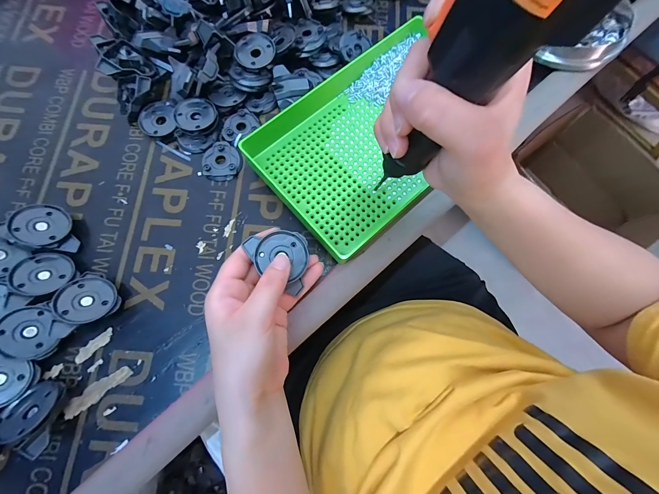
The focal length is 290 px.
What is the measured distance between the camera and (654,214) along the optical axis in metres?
0.815

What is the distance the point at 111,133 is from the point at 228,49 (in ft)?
0.518

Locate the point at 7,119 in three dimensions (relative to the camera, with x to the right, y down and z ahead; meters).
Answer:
(-0.351, -0.139, 0.313)

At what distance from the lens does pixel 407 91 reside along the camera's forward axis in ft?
0.476

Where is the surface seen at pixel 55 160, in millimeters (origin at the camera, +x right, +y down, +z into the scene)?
(-287, -90, 302)

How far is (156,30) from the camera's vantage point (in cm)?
30.9

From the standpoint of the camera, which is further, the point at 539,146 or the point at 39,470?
the point at 539,146

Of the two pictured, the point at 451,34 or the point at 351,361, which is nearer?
the point at 451,34

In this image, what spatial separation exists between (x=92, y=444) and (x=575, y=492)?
33.9 centimetres

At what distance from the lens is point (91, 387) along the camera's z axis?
247mm

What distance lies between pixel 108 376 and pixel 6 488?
0.103 m

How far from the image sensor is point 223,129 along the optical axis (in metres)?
0.310

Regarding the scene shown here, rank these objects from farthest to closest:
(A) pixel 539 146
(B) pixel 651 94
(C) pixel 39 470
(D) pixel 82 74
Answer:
(A) pixel 539 146
(B) pixel 651 94
(D) pixel 82 74
(C) pixel 39 470

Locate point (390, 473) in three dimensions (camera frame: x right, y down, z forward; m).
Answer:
(0.052, 0.193, 0.244)

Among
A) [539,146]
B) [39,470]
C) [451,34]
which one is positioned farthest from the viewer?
[539,146]

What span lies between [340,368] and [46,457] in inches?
10.37

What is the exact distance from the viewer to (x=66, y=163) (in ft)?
0.990

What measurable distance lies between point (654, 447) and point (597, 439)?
0.079 ft

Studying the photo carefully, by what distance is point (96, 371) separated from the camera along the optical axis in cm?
25.0

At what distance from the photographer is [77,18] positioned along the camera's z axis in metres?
0.352

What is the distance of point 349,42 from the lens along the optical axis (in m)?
0.312

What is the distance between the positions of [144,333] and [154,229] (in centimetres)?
9.8

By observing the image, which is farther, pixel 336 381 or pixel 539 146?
pixel 539 146
